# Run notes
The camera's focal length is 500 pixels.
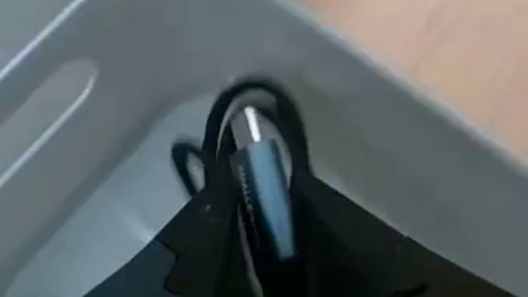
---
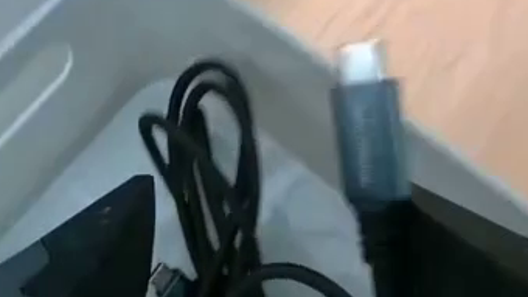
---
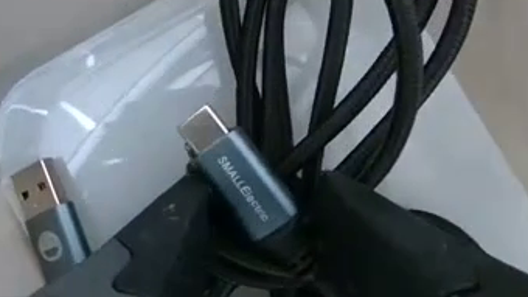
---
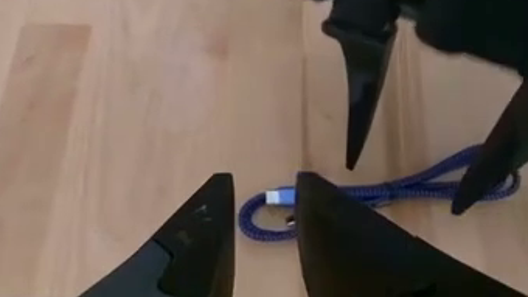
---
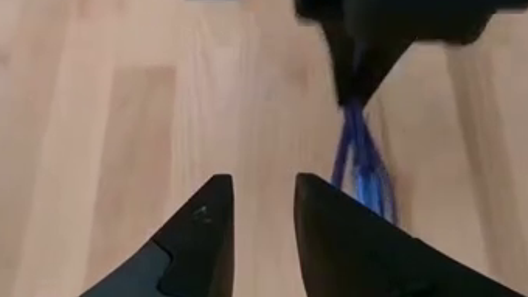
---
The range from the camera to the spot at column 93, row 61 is 37.7 centimetres.
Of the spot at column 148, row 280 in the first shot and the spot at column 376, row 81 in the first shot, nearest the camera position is the spot at column 148, row 280 in the first shot.
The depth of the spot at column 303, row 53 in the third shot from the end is 13.0 centimetres.
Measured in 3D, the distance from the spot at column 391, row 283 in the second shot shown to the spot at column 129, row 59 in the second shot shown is 12.5 centimetres.
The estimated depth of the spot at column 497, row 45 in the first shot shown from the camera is 19.4 centimetres.
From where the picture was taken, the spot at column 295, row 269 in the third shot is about 10.9 centimetres away.
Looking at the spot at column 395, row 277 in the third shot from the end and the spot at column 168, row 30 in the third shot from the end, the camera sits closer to the spot at column 395, row 277 in the third shot from the end.
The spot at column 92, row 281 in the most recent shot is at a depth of 31.1 centimetres.
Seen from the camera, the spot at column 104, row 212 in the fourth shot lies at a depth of 28.2 centimetres.
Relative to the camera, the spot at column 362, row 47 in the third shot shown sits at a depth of 13.4 centimetres.
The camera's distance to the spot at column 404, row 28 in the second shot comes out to 22.2 centimetres.
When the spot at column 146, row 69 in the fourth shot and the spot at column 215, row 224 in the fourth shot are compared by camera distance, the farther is the spot at column 146, row 69 in the fourth shot.
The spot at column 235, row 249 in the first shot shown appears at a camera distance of 8.6 centimetres.
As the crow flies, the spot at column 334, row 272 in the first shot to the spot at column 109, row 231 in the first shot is 11.5 centimetres.
